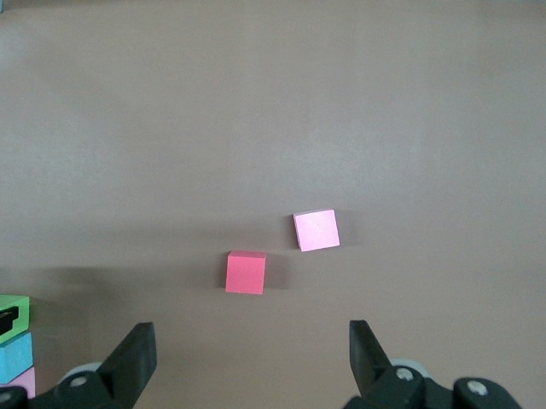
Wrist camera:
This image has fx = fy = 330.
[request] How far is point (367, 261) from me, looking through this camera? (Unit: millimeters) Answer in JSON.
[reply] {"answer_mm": 587}
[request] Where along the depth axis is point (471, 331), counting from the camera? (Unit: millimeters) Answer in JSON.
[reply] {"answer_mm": 588}
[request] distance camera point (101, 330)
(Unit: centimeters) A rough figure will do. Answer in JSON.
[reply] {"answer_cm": 60}
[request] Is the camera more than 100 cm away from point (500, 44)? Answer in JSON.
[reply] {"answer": false}
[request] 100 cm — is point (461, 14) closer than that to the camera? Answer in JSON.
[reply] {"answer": true}
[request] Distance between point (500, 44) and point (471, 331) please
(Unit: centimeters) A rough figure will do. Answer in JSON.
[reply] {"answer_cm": 51}
